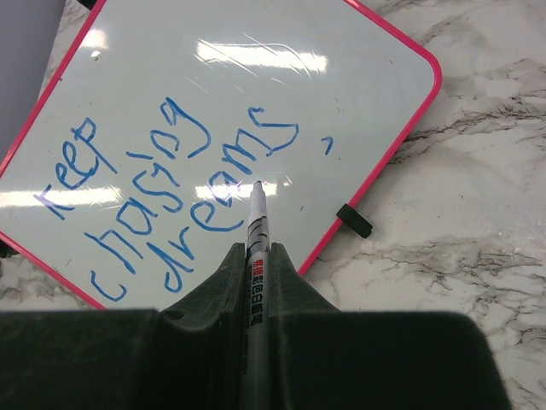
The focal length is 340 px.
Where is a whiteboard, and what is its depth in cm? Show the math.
Position in the image: (177, 102)
Opposite edges: (75, 42), (333, 232)
Size in the image = √((333 - 75)² + (232 - 42)²) = 320 px
Actual size ≈ 27.7 cm
Distance from the camera = focal length × actual size / size in the image = 340 × 27.7 / 320 = 29.4 cm
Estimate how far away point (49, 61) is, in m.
0.678
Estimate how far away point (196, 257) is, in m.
0.297
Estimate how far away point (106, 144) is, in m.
0.293
